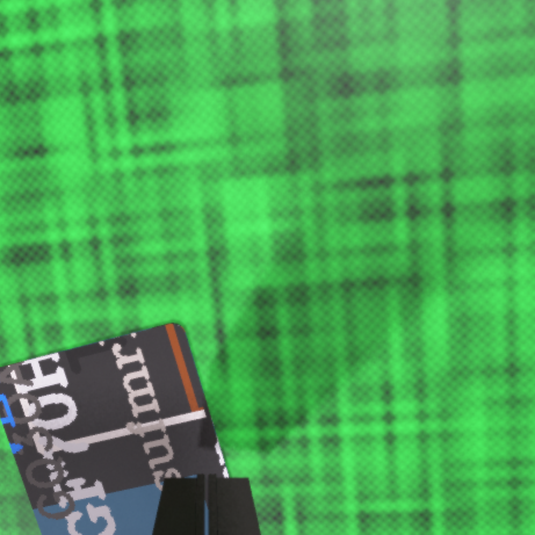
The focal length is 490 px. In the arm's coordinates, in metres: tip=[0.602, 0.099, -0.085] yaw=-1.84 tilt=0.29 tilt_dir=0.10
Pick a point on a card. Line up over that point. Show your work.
Card: pixel (107, 429)
Where the gripper would land: (212, 466)
Error right in the picture ~ -0.026 m
Error up in the picture ~ 0.008 m
Picture right, in the arm's axes = (cos(yaw), sin(yaw)) = (cos(-1.84), sin(-1.84)) = (-0.266, -0.964)
Picture up, in the arm's axes = (-sin(yaw), cos(yaw)) = (0.964, -0.266)
Move = error right * picture right + error up * picture up = -0.026 * (-0.266, -0.964) + 0.008 * (0.964, -0.266) = (0.015, 0.023) m
Goal = tip + move = (0.602, 0.099) + (0.015, 0.023) = (0.617, 0.122) m
Distance to move = sqrt(0.015**2 + 0.023**2) = 0.027 m
Lined up to begin with (within 0.02 m)? 0.027 >= 0.02, so no
